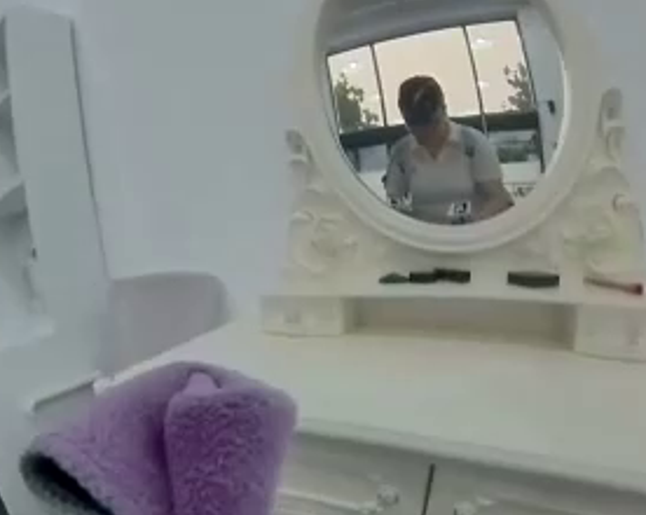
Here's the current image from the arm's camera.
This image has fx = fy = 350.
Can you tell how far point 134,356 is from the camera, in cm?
99.2 cm
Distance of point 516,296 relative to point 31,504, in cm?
137.3 cm
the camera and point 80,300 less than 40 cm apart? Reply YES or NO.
NO
